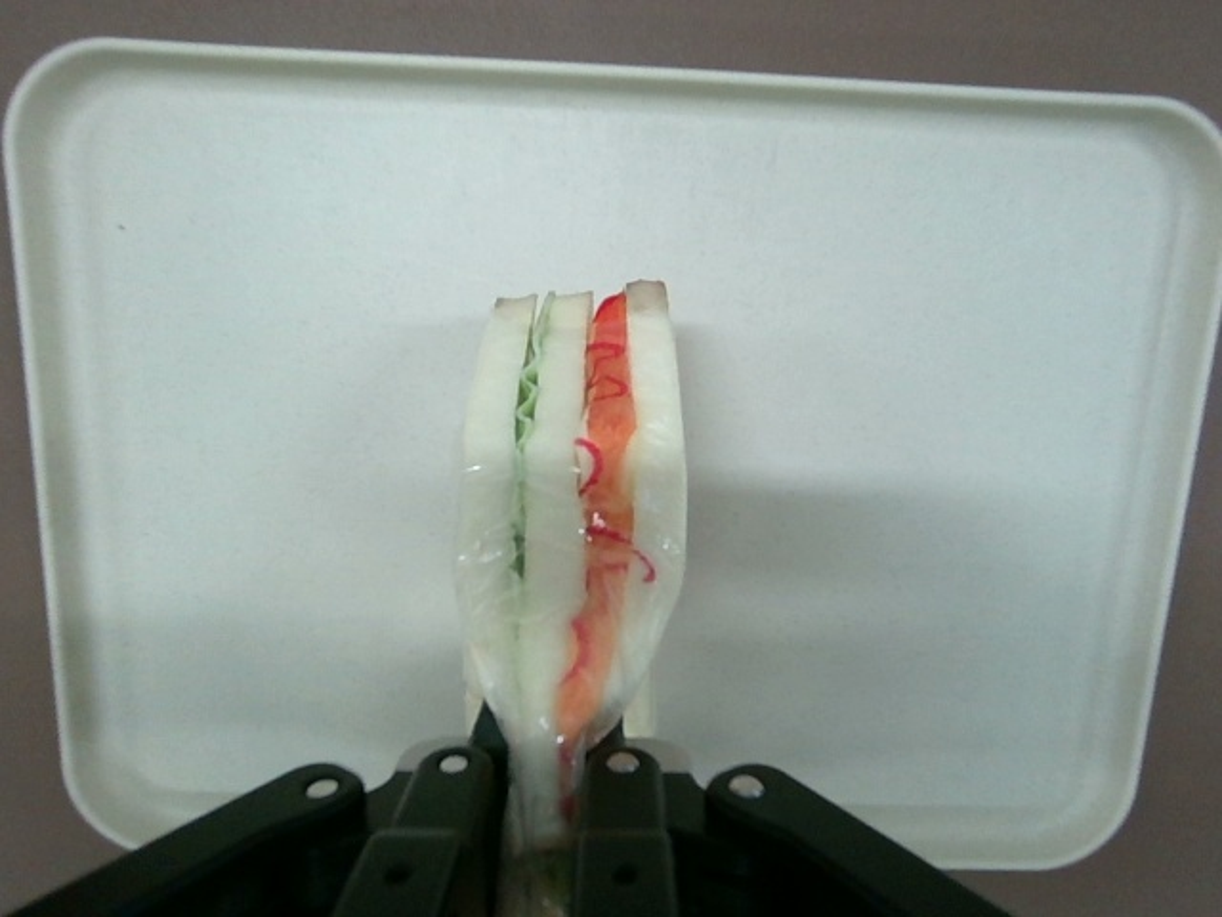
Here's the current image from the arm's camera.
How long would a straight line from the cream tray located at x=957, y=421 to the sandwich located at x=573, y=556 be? 17.7 centimetres
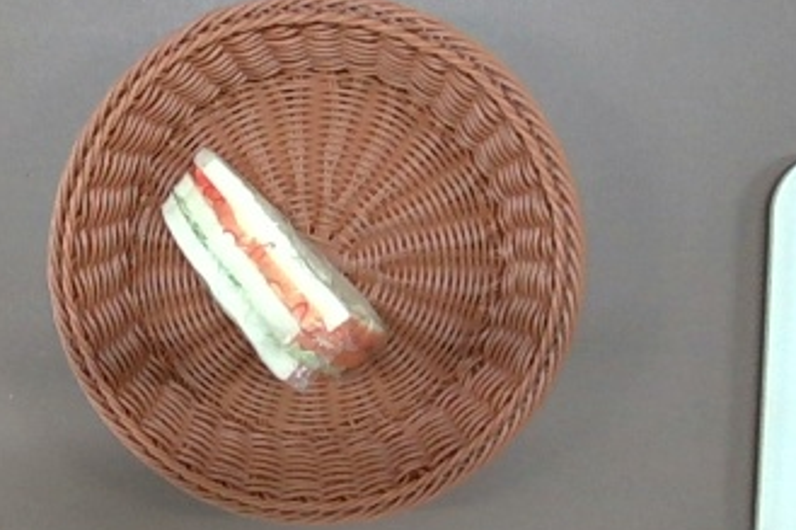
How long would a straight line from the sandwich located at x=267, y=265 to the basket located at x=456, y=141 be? 14.6 centimetres
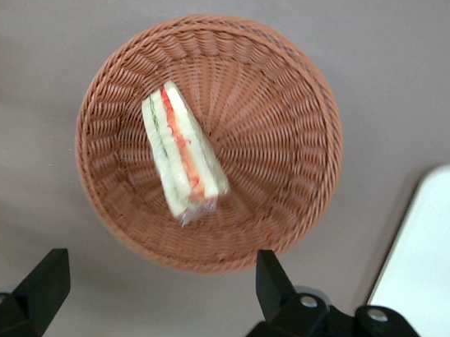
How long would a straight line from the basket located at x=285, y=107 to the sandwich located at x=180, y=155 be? 15.0 centimetres
